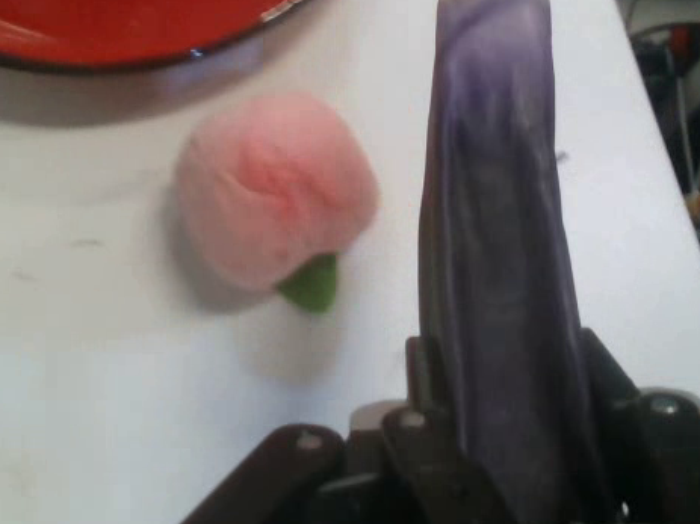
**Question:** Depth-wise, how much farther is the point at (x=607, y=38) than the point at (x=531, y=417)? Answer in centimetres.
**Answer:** 23.6 cm

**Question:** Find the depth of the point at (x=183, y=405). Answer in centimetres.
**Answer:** 33.2 cm

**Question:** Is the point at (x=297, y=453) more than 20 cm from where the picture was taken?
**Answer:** No

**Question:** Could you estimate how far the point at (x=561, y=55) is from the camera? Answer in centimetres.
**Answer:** 39.3 cm

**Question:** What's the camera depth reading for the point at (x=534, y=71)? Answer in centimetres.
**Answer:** 18.0 cm

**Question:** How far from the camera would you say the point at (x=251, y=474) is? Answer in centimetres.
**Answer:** 12.6 cm

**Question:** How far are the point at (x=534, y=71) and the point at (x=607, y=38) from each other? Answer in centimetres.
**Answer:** 23.7 cm

